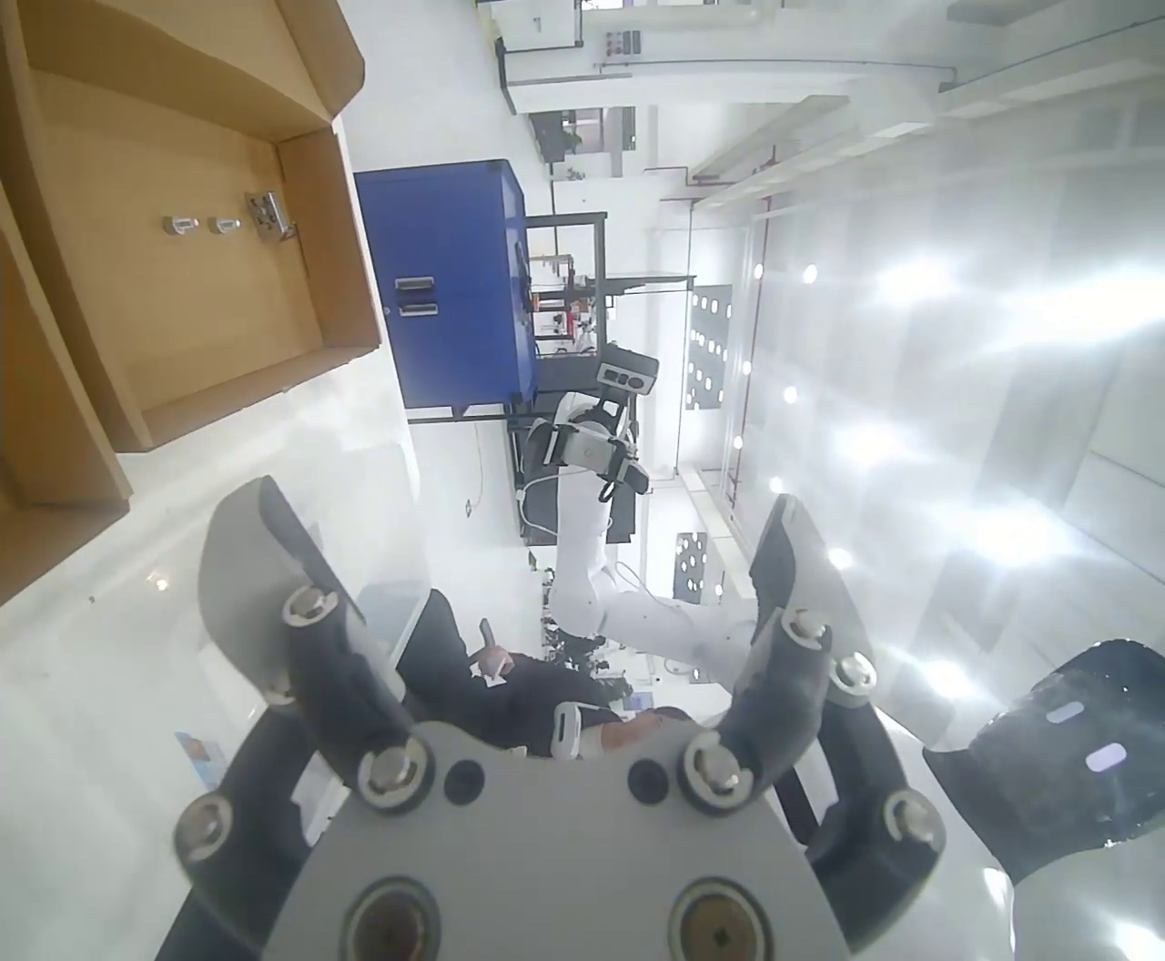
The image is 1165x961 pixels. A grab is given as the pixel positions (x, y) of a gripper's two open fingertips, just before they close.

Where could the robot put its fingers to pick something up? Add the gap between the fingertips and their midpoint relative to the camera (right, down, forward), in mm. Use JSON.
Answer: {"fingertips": [[238, 187], [286, 244]], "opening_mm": 67, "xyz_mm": [-279, -241, 383]}

